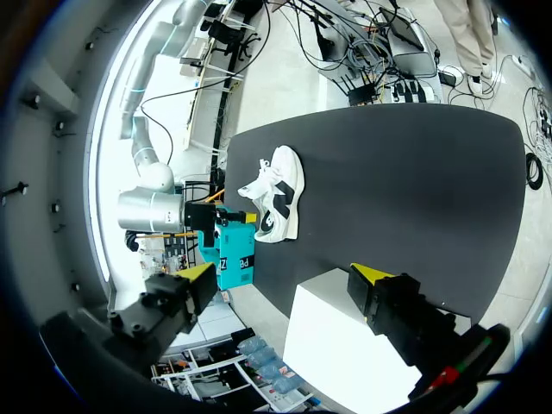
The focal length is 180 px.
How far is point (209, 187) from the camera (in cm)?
336.0
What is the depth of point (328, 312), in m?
0.272
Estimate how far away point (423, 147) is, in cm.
25.8
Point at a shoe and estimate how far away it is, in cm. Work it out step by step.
Pixel: (278, 194)
Edge pixels: (262, 158), (293, 240)
Apparent size = √((293 - 262)² + (240 - 158)²) = 88 px
Physical size ≈ 26.3 cm
Distance from the camera = focal length · physical size / apparent size = 180 · 26.3 / 88 = 53.8 cm
